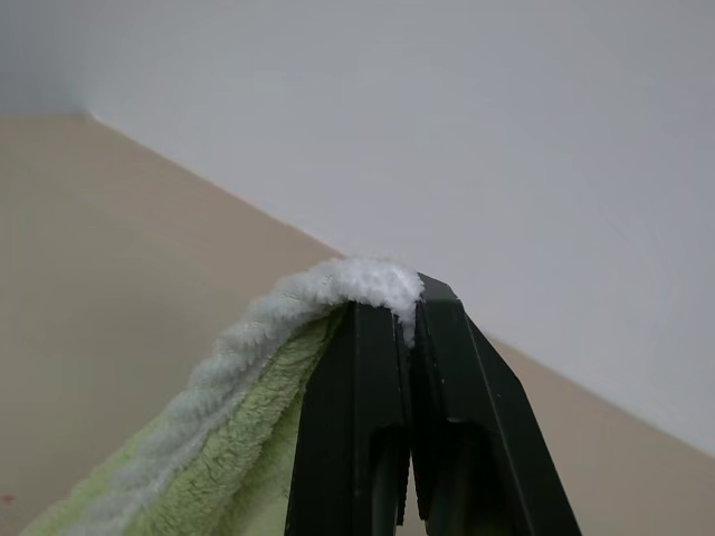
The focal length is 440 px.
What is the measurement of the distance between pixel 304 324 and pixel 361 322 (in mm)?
16

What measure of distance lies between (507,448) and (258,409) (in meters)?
0.048

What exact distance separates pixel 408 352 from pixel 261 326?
28 millimetres

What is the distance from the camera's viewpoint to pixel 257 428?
8.8 centimetres

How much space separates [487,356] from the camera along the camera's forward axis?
0.231 feet

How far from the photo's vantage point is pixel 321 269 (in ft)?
0.270

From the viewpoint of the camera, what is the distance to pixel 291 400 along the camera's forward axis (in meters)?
0.087

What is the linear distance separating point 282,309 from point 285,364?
0.037 feet

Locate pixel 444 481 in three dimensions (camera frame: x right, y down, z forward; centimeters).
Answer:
(1.4, 3.2, 6.5)

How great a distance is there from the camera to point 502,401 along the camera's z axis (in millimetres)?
64

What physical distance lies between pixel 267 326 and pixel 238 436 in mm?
25

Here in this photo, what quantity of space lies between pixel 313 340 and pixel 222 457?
0.031 metres

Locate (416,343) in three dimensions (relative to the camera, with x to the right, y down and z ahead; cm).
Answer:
(1.1, 1.3, 7.4)

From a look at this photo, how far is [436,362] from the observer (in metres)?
0.066

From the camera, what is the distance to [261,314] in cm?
8.3

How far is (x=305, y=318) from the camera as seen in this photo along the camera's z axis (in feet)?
0.269

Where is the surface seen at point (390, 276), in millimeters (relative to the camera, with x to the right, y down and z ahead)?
(7, 2, 79)

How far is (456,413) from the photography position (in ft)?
0.200
